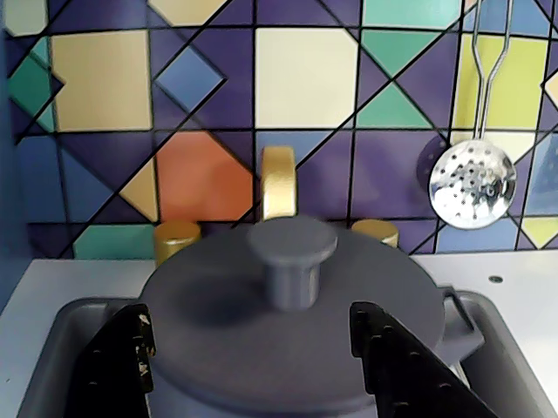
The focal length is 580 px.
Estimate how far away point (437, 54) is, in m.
0.324
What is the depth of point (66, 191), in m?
0.352
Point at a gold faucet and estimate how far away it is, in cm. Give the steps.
Location: (279, 183)
Edge pixels: (260, 183), (296, 183)
Size in the image = 296 - 260 = 36 px
Actual size ≈ 1.7 cm
Distance from the camera = focal length · actual size / size in the image = 580 · 1.7 / 36 = 27.4 cm
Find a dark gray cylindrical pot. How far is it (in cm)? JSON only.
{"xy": [453, 317], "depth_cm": 20.6}
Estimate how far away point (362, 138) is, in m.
0.342
